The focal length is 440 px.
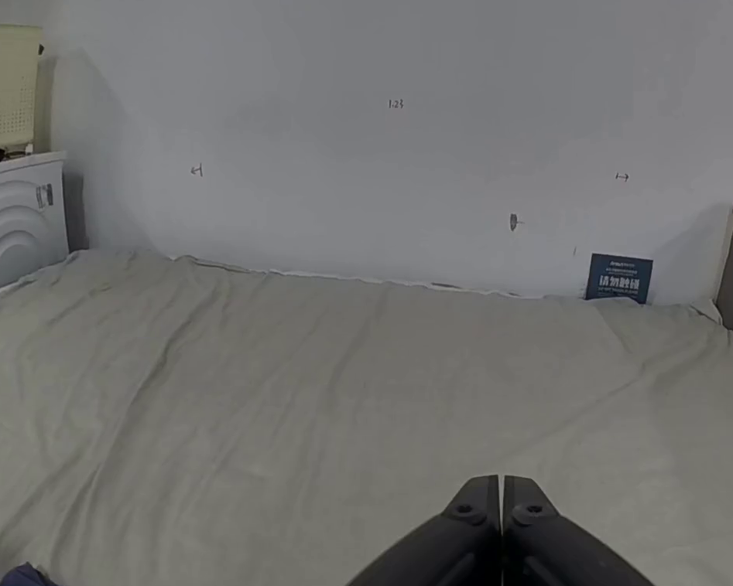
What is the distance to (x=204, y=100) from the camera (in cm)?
127.0

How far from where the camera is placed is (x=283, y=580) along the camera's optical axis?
354mm

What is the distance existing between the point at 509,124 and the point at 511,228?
27.7 cm

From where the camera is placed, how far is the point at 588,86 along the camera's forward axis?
3.038ft

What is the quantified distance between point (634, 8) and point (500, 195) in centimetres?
62.9

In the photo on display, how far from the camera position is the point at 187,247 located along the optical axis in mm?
1445

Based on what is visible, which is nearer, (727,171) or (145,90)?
(727,171)

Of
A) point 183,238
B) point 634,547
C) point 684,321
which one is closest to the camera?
point 634,547

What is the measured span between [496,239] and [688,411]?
2.323ft

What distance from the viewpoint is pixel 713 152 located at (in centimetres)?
85.7

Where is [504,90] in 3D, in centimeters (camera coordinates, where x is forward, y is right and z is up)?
(100.0, 32.2, 51.9)

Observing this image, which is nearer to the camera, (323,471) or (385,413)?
(323,471)

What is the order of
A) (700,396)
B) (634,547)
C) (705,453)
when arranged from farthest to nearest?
1. (700,396)
2. (705,453)
3. (634,547)

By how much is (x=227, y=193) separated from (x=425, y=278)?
66.8 centimetres

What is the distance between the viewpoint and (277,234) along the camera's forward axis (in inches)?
51.91

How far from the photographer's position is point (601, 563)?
6.0 centimetres

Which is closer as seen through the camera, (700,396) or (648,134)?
(700,396)

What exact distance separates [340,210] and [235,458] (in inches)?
33.10

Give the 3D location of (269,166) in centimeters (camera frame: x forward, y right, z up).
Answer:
(126.3, -29.8, 36.1)

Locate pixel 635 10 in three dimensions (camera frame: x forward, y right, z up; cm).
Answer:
(81.9, 62.6, 74.6)

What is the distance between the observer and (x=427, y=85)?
1.057 metres

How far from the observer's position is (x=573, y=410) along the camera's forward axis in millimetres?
559

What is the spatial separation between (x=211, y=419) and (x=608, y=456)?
0.526m
